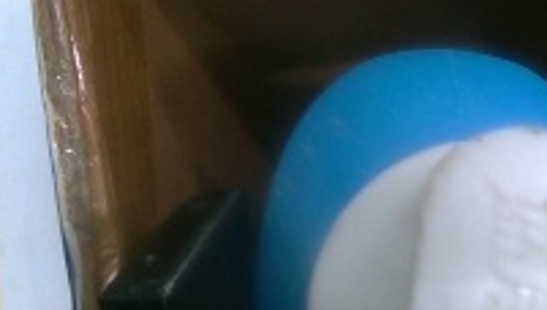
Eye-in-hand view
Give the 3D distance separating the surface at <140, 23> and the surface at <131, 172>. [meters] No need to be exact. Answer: 0.04
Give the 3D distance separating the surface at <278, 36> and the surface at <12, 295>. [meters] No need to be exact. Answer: 0.18
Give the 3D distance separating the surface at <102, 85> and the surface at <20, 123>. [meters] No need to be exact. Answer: 0.20
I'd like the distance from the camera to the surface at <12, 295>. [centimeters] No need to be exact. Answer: 27
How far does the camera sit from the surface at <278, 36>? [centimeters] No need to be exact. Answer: 18
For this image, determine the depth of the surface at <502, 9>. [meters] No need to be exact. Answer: 0.17
